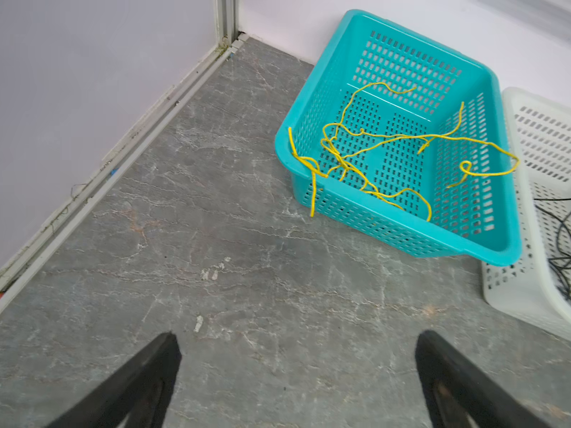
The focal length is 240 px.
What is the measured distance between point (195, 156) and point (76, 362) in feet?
0.783

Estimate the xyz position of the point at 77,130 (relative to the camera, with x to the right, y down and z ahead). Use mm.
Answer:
(-249, -94, 296)

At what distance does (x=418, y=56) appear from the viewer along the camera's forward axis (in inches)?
15.80

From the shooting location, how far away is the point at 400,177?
0.381m

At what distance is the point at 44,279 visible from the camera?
0.814 feet

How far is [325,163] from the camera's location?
37.1cm

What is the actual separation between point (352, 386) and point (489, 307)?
8.54 inches

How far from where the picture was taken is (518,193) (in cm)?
26.8

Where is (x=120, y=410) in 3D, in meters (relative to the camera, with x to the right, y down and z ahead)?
(-0.048, 0.054, 0.073)

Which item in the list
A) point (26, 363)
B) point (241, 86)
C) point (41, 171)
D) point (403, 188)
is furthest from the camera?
point (241, 86)

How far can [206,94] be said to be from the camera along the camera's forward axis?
1.292 ft

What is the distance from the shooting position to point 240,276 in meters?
0.279

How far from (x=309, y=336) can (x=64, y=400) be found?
0.728 feet

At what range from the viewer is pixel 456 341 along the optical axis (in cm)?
28.5

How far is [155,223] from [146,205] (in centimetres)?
2.6

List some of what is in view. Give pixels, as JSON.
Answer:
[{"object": "teal basket", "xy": [409, 237]}]

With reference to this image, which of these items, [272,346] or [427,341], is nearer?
[427,341]

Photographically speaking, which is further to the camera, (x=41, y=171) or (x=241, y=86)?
(x=241, y=86)
